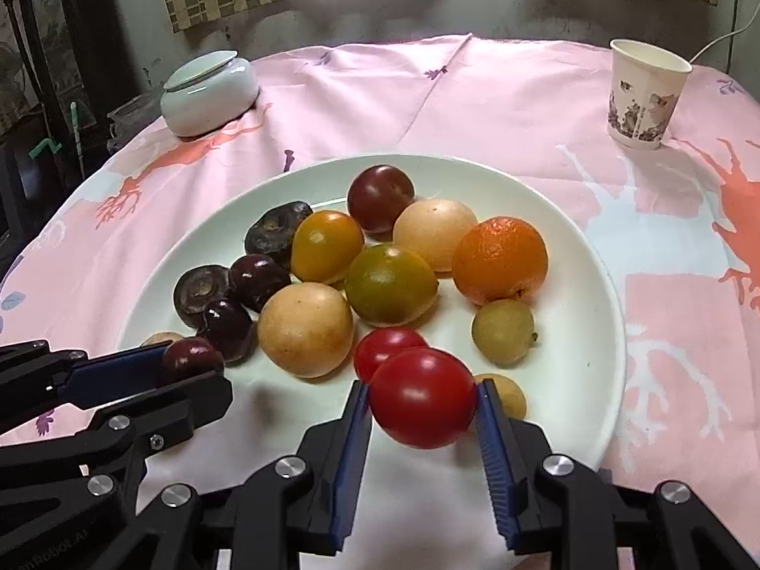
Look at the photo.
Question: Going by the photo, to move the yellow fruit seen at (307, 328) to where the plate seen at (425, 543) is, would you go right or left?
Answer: right

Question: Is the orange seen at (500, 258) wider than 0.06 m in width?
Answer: No

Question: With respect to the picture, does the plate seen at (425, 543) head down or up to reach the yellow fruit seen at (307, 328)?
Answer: up

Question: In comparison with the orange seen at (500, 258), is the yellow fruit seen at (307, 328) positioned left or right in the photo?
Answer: left

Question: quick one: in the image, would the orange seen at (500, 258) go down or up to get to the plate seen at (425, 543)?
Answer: down

